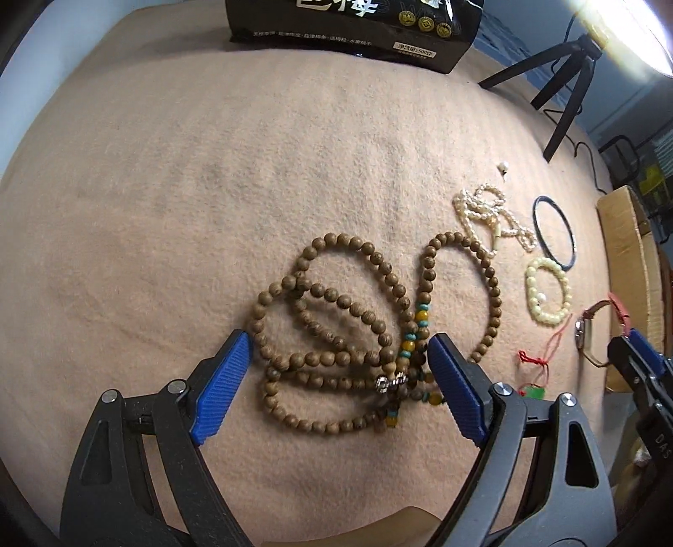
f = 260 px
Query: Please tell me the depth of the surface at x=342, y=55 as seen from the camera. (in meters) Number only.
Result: 0.18
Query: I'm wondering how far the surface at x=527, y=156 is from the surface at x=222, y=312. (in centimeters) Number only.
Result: 30
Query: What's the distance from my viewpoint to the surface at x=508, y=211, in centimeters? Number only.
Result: 16
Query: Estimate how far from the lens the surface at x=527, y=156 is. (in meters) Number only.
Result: 0.20
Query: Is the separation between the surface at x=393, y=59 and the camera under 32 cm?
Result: yes
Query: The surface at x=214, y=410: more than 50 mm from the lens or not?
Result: yes
